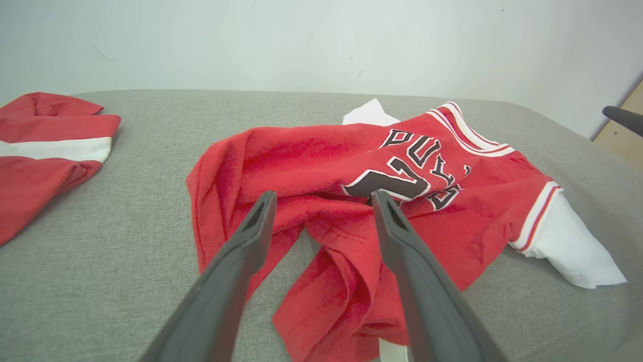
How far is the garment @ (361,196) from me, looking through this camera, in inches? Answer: about 6.9 inches
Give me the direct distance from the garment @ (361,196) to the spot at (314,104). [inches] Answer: about 9.8 inches
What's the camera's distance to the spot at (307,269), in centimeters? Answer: about 17.3 centimeters
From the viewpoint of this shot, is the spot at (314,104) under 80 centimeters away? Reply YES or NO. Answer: YES
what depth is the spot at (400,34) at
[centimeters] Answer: about 59.3 centimeters
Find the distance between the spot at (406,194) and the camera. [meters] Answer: about 0.184 meters
